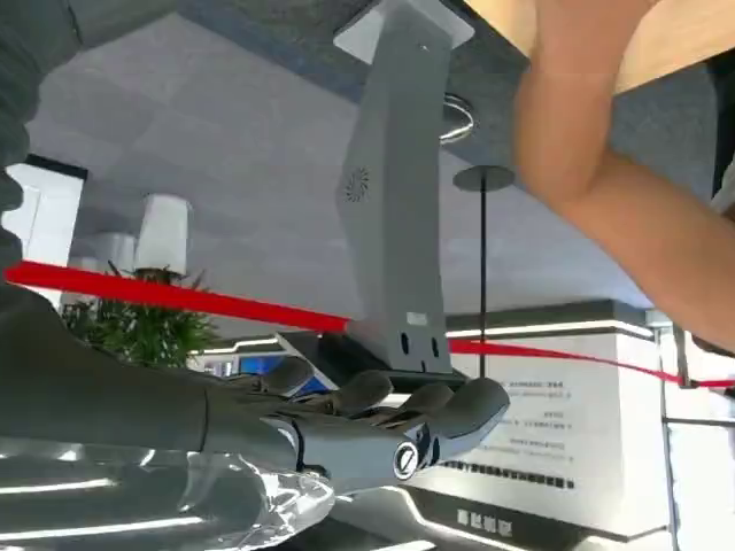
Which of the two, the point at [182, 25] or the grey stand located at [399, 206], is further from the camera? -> The point at [182, 25] sits farther back.
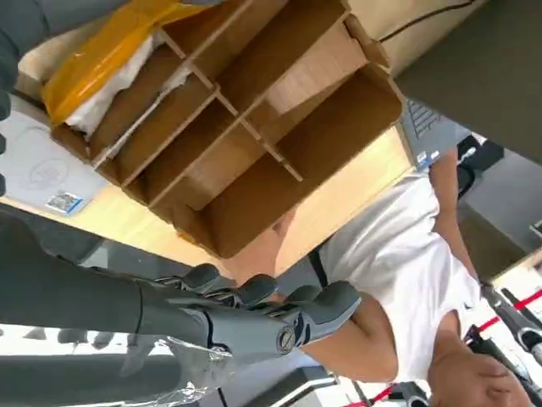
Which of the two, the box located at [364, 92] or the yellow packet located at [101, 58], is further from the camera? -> The box sits farther back.
